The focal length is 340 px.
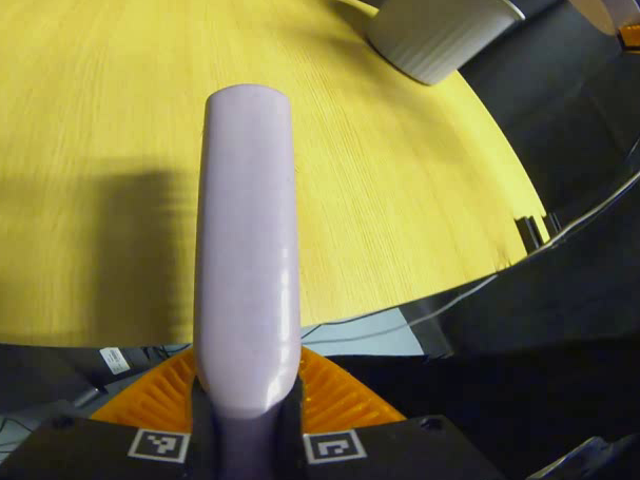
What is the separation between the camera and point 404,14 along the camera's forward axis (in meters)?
0.373

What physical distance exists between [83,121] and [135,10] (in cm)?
20.3

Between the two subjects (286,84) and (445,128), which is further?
(445,128)

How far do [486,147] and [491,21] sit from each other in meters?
0.241

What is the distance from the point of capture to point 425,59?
42.0 cm

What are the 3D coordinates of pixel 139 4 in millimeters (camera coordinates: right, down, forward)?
(-188, -298, 248)

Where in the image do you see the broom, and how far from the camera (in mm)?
(247,232), 111 mm

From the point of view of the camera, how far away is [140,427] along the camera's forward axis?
68 mm

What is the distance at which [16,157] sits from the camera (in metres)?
0.143

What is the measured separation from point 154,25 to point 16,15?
0.541 ft

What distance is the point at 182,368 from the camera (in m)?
0.112

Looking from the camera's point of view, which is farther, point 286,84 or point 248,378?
point 286,84

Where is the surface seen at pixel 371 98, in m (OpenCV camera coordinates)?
(0.070, -0.190, 0.376)

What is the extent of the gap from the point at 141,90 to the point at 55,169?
106 mm

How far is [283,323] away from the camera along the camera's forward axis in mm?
106

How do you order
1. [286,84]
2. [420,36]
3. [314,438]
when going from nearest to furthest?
[314,438], [286,84], [420,36]

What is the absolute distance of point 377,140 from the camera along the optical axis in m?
0.342

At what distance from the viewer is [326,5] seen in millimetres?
470
